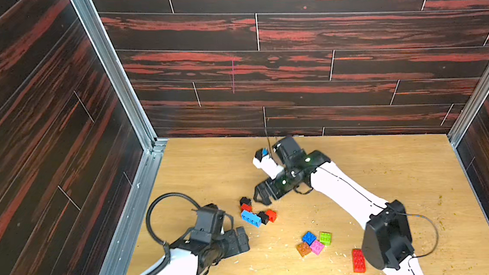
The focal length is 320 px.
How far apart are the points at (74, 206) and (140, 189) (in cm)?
29.6
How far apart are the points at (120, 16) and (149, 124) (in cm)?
41.2
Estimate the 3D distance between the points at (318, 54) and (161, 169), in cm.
68.2
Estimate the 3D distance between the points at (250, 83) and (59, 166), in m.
0.583
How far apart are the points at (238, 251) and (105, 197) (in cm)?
47.5
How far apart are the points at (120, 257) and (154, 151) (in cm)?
43.6
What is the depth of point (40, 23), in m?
0.725
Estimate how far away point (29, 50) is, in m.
0.680
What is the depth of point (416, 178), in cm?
111.6
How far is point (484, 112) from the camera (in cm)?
106.0
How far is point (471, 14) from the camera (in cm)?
87.6
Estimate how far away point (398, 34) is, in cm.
91.9
